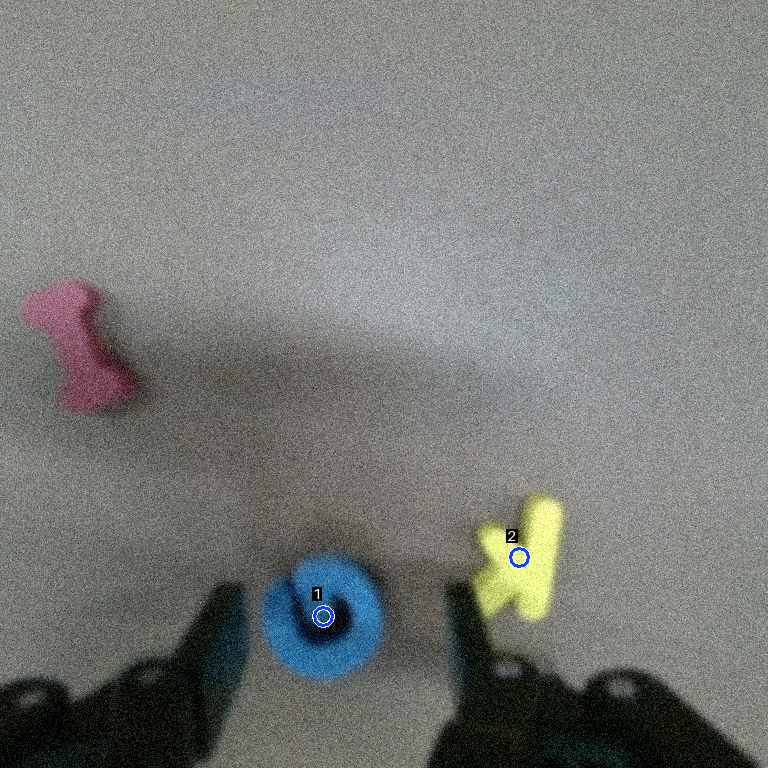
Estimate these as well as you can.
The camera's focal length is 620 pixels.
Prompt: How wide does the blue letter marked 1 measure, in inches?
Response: That'd be about 1.3 inches.

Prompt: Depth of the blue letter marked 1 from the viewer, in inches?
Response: About 6.3 inches.

